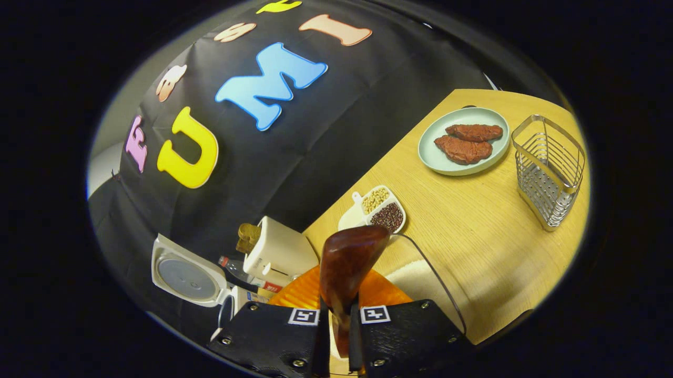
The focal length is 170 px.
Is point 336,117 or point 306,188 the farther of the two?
point 306,188

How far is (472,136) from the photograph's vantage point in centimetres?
22.3

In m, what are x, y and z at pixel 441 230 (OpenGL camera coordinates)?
(0.159, -0.065, -0.217)

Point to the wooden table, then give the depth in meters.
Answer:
[473,231], 0.172 meters

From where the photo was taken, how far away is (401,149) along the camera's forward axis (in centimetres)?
44.8

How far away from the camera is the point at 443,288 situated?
150mm

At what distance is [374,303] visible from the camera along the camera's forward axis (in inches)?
3.05

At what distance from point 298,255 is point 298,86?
576 millimetres

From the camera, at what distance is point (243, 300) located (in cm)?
24.2

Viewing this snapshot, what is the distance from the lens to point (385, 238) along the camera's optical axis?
0.232 feet

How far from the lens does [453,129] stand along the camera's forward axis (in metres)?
0.28

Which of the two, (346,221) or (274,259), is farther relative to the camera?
(346,221)

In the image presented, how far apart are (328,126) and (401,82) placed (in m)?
0.34

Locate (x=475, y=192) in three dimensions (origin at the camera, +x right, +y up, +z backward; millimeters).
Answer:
(217, -1, -202)

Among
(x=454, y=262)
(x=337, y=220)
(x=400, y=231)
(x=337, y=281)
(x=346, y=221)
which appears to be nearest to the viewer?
(x=337, y=281)

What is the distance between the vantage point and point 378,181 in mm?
439

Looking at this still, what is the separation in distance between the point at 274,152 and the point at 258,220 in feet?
1.05

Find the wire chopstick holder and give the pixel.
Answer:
[549,170]

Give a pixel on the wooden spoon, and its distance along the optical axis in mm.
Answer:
(349, 262), 68 mm

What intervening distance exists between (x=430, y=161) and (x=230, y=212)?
716 mm
